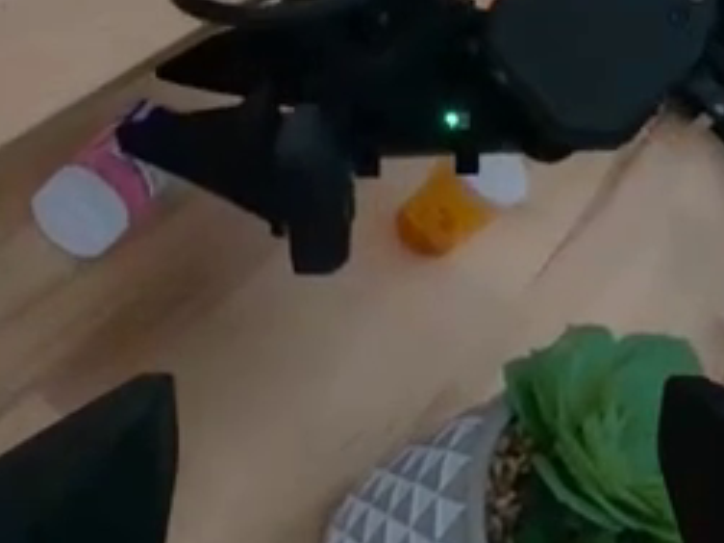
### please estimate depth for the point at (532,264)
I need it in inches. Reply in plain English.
The camera is separated from the point at (532,264) by 22.6 inches.

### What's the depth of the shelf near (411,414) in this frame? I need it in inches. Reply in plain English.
The range from the camera to the shelf near (411,414) is 18.8 inches.

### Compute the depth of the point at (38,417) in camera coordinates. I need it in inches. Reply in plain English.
Measured from the camera, the point at (38,417) is 15.2 inches away.

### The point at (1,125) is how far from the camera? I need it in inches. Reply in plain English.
The point at (1,125) lies at roughly 10.6 inches from the camera.

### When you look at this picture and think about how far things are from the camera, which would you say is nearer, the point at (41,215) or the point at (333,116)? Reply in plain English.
Weighing the point at (41,215) against the point at (333,116) for camera distance, the nearer is the point at (333,116).

